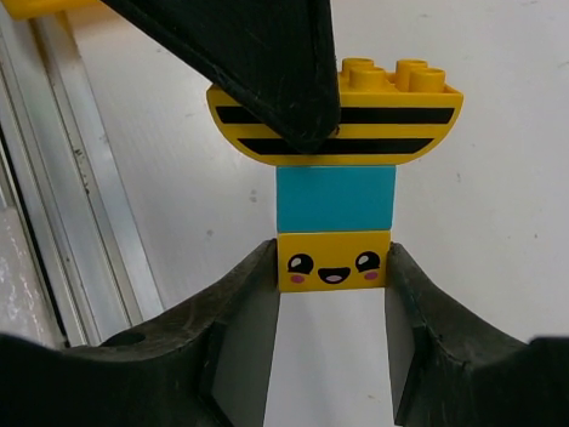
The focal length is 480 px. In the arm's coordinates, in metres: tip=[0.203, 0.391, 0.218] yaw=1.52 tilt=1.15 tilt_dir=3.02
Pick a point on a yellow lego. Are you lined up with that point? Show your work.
Yellow lego: at (346, 260)
Going straight down, the gripper lands at: (331, 254)
Error right in the image: about 0.003 m
Error up in the image: about -0.003 m
Image right, in the arm's axes = (cos(yaw), sin(yaw)) = (cos(1.52), sin(1.52)) = (0.051, 0.999)
Image up, in the arm's axes = (-sin(yaw), cos(yaw)) = (-0.999, 0.051)
Move = error right * image right + error up * image up = 0.003 * (0.051, 0.999) + (-0.003) * (-0.999, 0.051) = (0.003, 0.003) m
Target = tip + move = (0.203, 0.391) + (0.003, 0.003) = (0.206, 0.394) m
Length of the move = sqrt(0.003^2 + 0.003^2) = 0.004 m
Lined up (within 0.02 m)? 0.004 < 0.02, so yes
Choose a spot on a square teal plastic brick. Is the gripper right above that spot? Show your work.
Square teal plastic brick: at (322, 199)
Going straight down, the gripper lands at: (331, 254)
Error right in the image: about -0.006 m
Error up in the image: about 0.012 m
Image right, in the arm's axes = (cos(yaw), sin(yaw)) = (cos(1.52), sin(1.52)) = (0.051, 0.999)
Image up, in the arm's axes = (-sin(yaw), cos(yaw)) = (-0.999, 0.051)
Move = error right * image right + error up * image up = -0.006 * (0.051, 0.999) + 0.012 * (-0.999, 0.051) = (-0.012, -0.005) m
Target = tip + move = (0.203, 0.391) + (-0.012, -0.005) = (0.191, 0.386) m
Length of the move = sqrt((-0.012)^2 + (-0.005)^2) = 0.013 m
Lined up (within 0.02 m)? 0.013 < 0.02, so yes
